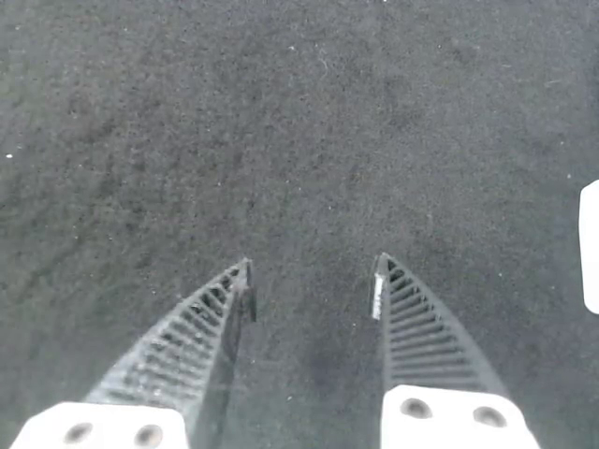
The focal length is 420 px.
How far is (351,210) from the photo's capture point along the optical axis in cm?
16.3

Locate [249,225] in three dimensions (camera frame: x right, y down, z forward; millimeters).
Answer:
(-17, 3, 162)

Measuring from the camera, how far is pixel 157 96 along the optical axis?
177 millimetres

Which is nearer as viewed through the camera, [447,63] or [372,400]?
[372,400]

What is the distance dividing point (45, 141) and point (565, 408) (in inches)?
8.55

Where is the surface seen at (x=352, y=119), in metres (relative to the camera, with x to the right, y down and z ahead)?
(0.024, -0.040, 0.173)

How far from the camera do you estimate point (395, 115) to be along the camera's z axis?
0.567ft

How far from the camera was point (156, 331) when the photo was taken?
0.315 ft

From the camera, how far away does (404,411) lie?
0.08 meters

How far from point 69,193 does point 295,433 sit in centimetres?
12.3

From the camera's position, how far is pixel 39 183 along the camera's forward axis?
16.8 cm

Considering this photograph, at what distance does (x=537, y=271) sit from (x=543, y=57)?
0.09 meters

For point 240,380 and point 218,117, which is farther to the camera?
point 218,117

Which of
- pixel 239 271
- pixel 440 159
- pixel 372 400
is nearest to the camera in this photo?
pixel 239 271

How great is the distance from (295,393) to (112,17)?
173 millimetres

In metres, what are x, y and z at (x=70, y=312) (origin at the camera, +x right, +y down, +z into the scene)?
(-0.081, 0.035, 0.156)

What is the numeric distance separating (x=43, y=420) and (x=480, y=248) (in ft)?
0.47

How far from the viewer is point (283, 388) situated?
0.15 m

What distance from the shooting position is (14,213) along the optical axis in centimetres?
16.6

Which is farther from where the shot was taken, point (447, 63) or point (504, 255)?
point (447, 63)

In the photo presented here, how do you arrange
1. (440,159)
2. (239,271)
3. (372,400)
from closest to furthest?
(239,271)
(372,400)
(440,159)

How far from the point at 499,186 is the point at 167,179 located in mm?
129

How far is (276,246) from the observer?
0.526 feet
